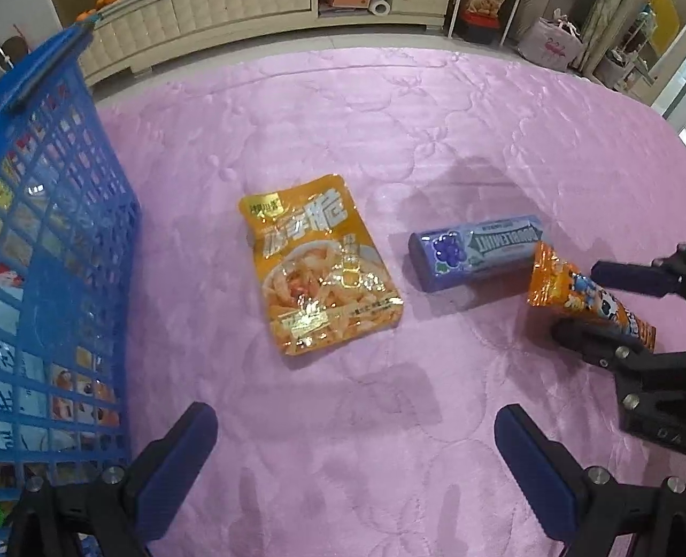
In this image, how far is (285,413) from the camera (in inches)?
4.92

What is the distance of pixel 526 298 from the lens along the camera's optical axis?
0.491 ft

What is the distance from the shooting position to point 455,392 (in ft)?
0.42

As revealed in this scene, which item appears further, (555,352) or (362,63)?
(362,63)

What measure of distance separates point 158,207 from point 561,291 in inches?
8.63

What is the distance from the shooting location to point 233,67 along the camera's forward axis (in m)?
0.24

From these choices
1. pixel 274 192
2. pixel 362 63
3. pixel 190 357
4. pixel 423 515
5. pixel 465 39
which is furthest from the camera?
pixel 465 39

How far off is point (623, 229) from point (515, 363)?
15.6cm

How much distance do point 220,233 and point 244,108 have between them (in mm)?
112

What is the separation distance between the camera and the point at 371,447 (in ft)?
0.39

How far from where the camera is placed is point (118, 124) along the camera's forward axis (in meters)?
0.21

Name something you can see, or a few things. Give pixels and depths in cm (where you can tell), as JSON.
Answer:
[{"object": "blue plastic basket", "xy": [28, 249]}, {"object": "flat orange snack pouch", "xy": [318, 265], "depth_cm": 14.9}, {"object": "long orange snack pack", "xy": [592, 297], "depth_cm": 12.3}, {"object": "blue-purple gum box", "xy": [477, 252], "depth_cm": 13.9}]

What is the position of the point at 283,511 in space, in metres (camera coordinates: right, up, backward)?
(-0.025, -0.093, -0.106)

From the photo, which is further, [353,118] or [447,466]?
[353,118]

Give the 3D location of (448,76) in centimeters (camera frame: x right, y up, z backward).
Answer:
(9.0, 18.0, -23.8)

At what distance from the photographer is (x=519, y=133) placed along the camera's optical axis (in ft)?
0.69

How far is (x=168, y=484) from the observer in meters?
0.07

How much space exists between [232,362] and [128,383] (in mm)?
57
